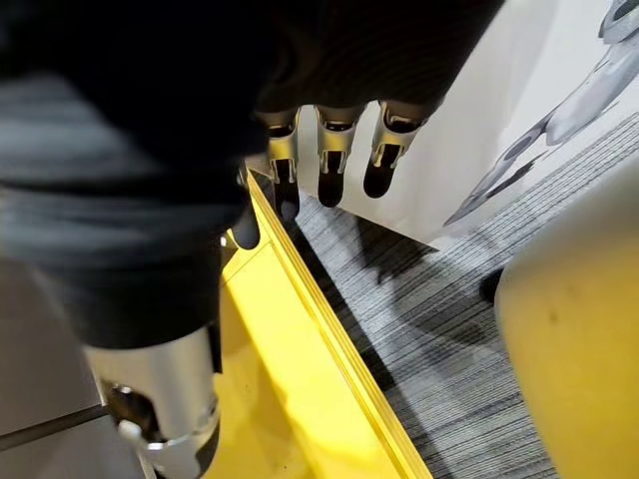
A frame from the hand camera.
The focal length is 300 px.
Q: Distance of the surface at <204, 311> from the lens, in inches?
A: Somewhere near 2.6 inches.
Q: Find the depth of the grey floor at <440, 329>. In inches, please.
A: Around 20.9 inches.
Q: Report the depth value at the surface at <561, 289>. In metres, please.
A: Estimated at 0.145 metres.
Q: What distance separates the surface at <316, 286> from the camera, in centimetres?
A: It's 48.6 centimetres away.
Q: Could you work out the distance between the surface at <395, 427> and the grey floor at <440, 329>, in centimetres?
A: ~19.3 centimetres
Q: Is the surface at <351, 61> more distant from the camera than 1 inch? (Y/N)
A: Y
